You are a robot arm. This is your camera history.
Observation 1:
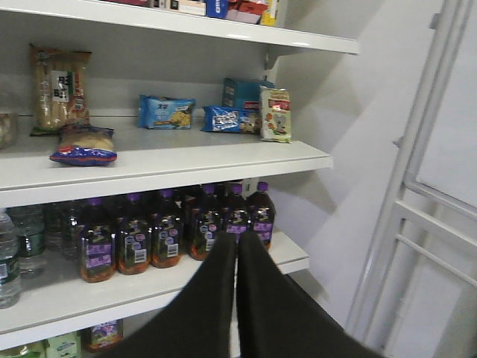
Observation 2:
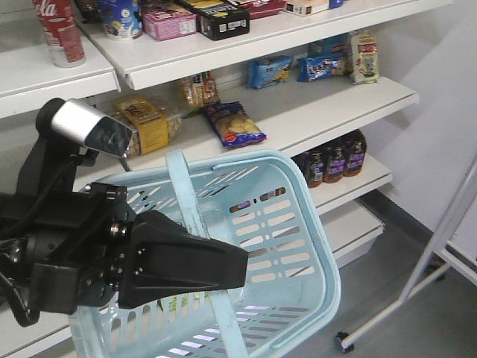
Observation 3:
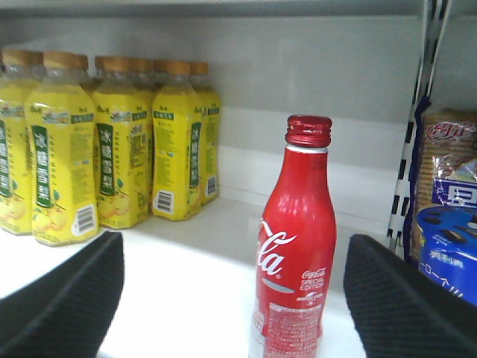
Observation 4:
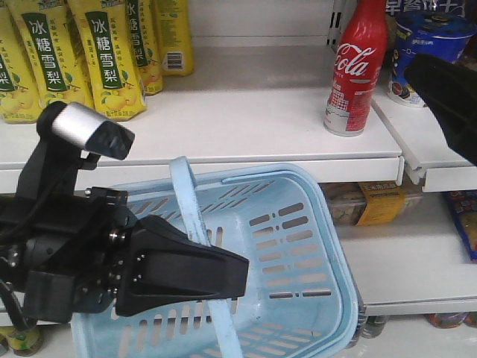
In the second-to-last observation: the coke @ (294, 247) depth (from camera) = 9 inches
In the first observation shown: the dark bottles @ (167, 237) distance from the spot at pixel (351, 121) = 27 inches
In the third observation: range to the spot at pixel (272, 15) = 20 inches
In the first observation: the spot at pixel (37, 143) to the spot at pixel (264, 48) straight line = 30 inches
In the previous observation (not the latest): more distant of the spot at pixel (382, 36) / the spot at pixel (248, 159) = the spot at pixel (248, 159)
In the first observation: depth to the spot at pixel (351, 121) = 46 inches
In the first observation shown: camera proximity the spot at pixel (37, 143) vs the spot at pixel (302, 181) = the spot at pixel (37, 143)
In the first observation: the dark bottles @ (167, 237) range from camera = 35 inches
